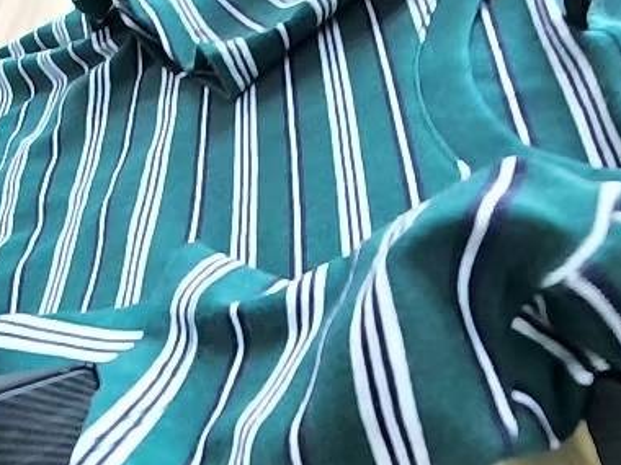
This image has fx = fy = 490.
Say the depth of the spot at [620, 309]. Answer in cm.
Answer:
7 cm
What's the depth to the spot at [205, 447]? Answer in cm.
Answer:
11 cm
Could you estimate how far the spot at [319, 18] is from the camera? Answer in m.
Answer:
0.22 m
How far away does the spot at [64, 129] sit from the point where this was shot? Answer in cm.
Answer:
25 cm
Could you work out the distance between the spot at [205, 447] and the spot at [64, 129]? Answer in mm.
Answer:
195 mm
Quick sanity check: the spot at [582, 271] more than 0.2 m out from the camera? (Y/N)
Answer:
N
